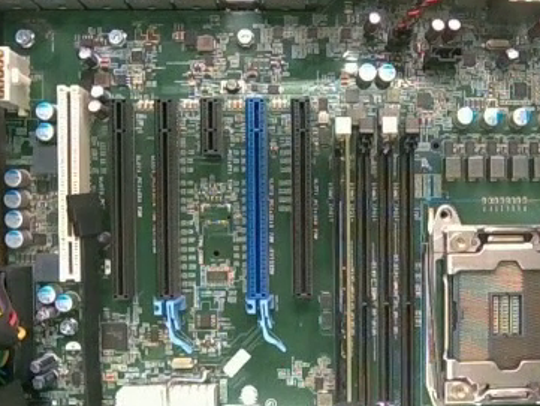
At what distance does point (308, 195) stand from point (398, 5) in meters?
0.098

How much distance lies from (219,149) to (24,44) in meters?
0.101

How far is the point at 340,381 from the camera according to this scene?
27.0 cm

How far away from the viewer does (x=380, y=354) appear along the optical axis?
0.269 metres

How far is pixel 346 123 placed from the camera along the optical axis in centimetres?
25.6

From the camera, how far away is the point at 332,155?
0.273 meters

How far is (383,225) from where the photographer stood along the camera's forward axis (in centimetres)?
27.1

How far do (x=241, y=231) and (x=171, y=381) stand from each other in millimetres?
75

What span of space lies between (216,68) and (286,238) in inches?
3.36

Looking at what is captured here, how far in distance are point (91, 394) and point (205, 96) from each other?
145 millimetres

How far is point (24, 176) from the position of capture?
278 millimetres

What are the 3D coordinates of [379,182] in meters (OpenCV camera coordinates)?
(0.051, -0.010, 0.271)

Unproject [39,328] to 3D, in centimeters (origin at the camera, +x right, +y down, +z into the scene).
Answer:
(-10.6, 5.8, 28.0)

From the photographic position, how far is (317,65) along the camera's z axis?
10.89 inches

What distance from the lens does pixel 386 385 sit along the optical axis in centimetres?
26.8

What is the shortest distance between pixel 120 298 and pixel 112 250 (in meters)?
0.022

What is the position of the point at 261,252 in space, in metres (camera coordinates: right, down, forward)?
(-0.004, 0.022, 0.265)

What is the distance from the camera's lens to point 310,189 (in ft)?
0.896
